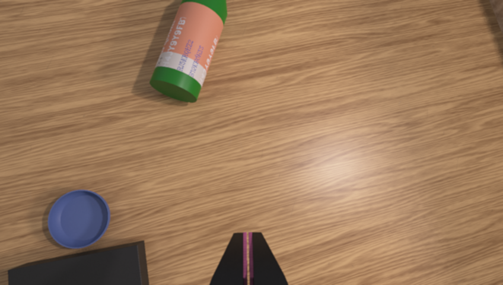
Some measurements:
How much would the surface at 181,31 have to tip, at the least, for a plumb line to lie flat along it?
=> ~69 degrees
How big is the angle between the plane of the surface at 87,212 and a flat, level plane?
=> ~0 degrees
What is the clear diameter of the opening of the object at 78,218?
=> ~5.3 centimeters
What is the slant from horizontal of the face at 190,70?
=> ~32 degrees
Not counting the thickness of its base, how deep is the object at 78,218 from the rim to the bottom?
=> ~1.2 centimeters
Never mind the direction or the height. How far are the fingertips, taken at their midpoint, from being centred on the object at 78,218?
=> ~14.4 centimeters
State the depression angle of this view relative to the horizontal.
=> ~77 degrees
